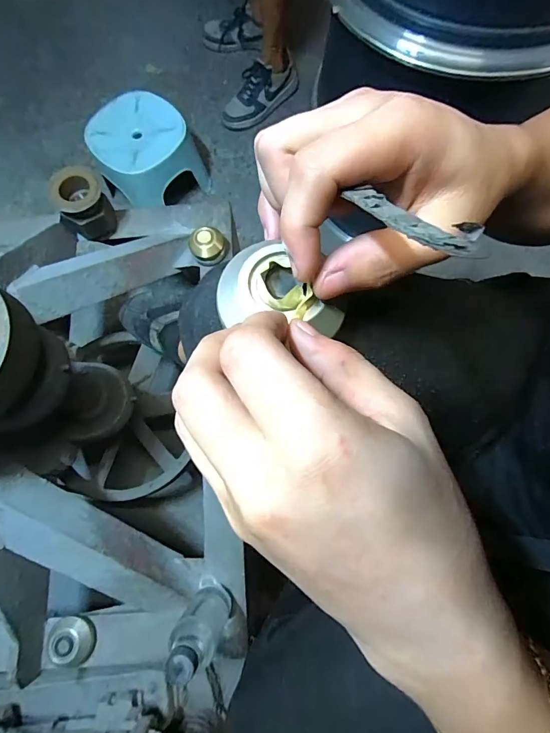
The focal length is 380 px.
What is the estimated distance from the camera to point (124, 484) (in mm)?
842

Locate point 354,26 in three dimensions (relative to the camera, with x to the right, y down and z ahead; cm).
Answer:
(11.5, -50.2, 55.2)

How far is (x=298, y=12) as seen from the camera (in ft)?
3.258

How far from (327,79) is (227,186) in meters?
0.411

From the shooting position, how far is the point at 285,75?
1014mm

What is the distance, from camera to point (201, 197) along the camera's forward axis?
3.397 feet

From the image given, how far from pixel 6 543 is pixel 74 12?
4.712 ft

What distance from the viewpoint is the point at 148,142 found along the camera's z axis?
2.863 feet

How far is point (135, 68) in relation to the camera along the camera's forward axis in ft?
3.628

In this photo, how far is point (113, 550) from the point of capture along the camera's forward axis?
1.724 feet

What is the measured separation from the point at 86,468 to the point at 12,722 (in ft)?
1.431

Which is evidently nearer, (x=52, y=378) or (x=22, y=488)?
(x=52, y=378)

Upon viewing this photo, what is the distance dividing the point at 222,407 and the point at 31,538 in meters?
0.505

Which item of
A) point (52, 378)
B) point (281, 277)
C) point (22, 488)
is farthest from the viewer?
point (22, 488)

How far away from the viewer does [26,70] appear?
1.120m

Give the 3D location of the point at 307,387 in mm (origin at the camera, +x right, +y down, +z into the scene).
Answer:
(9, 6, 116)

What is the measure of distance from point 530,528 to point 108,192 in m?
1.161

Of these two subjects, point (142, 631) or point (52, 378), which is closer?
point (52, 378)

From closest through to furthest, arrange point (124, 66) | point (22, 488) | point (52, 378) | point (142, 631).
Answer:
point (52, 378), point (22, 488), point (142, 631), point (124, 66)

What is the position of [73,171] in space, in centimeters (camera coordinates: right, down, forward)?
(-33.8, -32.7, 63.0)

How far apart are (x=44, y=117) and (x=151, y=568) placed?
1.262 meters

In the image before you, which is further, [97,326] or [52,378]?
[97,326]

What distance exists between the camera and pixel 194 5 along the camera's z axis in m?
1.142
